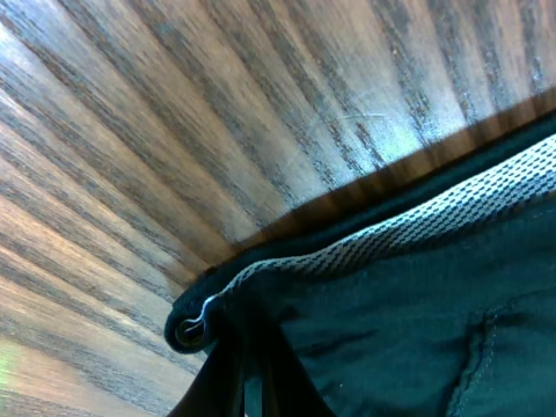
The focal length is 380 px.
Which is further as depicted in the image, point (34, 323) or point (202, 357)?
point (202, 357)

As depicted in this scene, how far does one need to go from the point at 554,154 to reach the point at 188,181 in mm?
68

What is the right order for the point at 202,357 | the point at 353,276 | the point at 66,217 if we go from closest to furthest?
1. the point at 66,217
2. the point at 353,276
3. the point at 202,357

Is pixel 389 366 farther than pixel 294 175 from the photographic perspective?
Yes

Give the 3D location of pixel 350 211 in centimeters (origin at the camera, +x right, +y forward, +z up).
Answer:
(1.4, 7.6, -0.1)

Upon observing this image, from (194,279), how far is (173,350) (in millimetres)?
32

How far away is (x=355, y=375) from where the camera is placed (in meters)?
0.123

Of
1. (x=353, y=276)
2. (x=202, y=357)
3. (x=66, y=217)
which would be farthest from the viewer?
(x=202, y=357)

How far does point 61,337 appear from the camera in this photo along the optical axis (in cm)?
9.1

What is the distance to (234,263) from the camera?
0.262 feet

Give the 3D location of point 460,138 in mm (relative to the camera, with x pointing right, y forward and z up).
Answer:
(32, 68, 12)

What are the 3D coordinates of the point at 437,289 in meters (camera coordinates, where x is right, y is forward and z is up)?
(0.039, 0.095, -0.020)

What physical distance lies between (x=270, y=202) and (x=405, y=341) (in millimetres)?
71

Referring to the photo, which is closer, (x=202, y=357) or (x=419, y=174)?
(x=419, y=174)

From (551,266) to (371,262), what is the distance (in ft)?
0.162

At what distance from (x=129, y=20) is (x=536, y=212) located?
87 mm

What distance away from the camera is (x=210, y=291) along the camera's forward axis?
84mm

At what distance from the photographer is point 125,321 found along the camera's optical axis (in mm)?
90

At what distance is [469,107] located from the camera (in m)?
0.064

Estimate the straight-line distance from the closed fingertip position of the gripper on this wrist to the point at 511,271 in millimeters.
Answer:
67

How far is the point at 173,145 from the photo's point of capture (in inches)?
2.37

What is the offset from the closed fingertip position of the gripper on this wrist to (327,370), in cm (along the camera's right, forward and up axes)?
(2.1, 2.2, -1.6)

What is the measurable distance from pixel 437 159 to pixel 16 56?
69 millimetres

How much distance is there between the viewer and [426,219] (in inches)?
3.12

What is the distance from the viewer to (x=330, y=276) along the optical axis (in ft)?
0.287

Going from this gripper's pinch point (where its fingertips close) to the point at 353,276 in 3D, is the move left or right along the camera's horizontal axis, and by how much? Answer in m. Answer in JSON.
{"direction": "right", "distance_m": 0.024}

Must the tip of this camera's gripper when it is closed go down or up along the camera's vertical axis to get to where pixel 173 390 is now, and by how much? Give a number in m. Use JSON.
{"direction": "down", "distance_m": 0.026}
